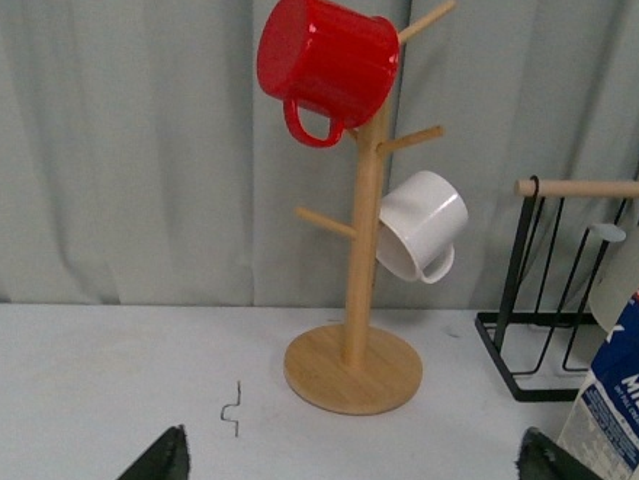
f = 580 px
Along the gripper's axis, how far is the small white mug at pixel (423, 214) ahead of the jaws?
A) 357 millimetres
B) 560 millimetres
A)
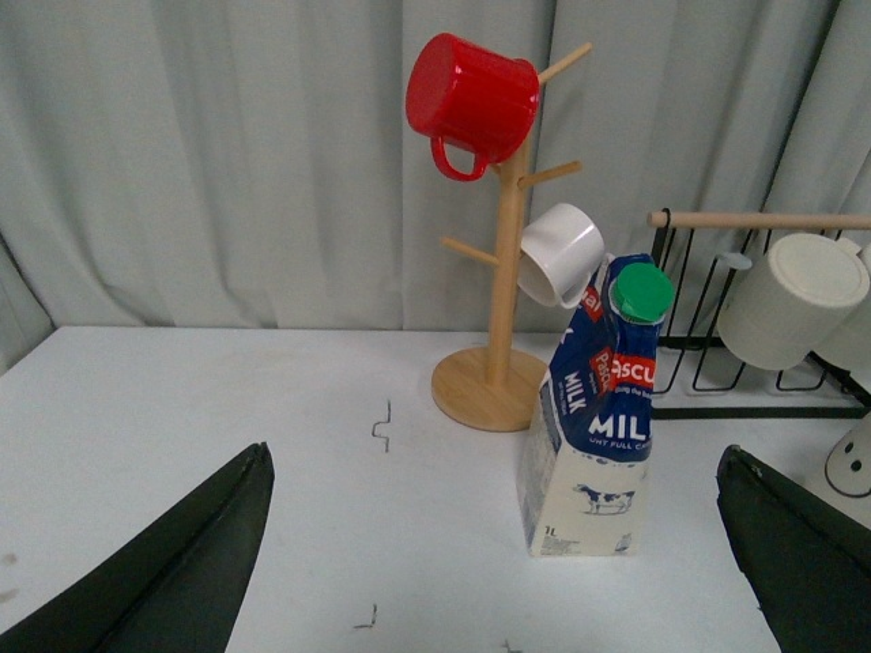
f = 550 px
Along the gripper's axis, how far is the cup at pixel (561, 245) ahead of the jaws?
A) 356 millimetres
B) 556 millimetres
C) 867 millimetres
A)
